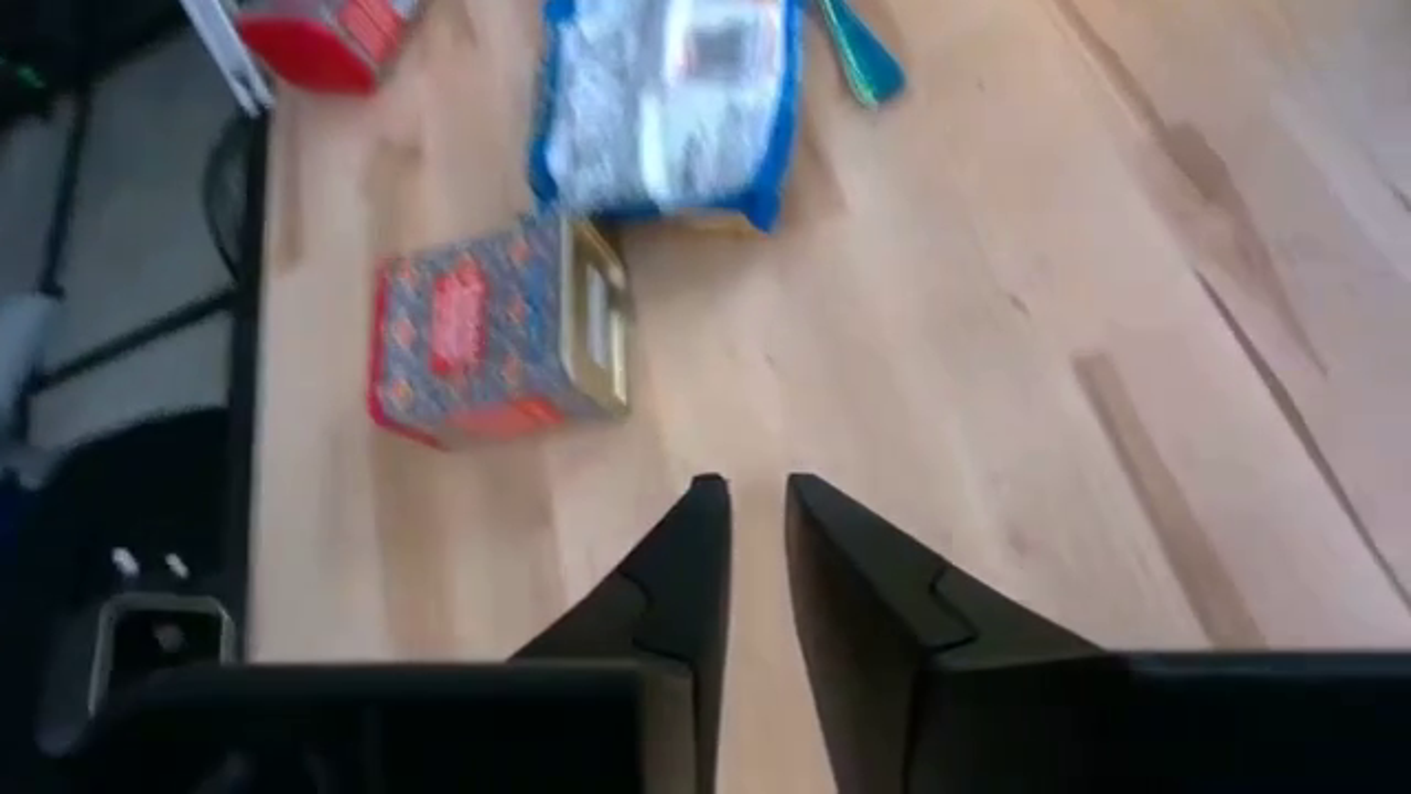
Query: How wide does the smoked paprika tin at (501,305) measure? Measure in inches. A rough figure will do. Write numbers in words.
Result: Four inches.
